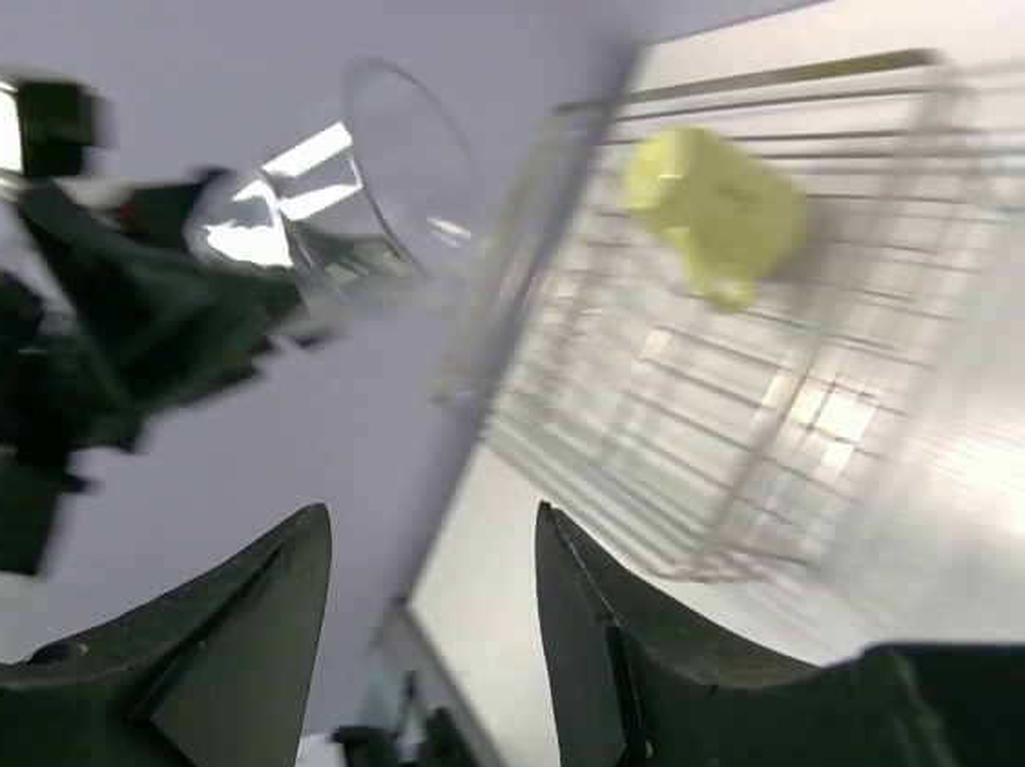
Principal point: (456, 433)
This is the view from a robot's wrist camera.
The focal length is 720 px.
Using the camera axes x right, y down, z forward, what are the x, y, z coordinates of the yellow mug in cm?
(17.9, -14.3, 46.5)
